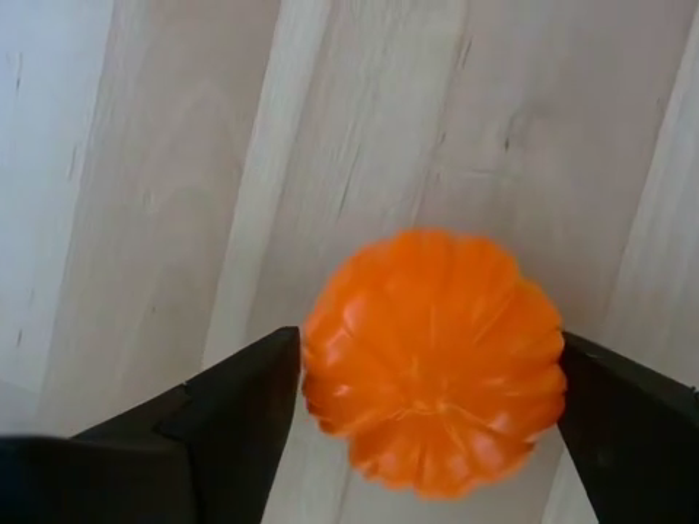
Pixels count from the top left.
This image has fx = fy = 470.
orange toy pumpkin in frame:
yes
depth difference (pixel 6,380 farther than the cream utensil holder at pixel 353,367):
not in view
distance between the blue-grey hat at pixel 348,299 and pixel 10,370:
not found
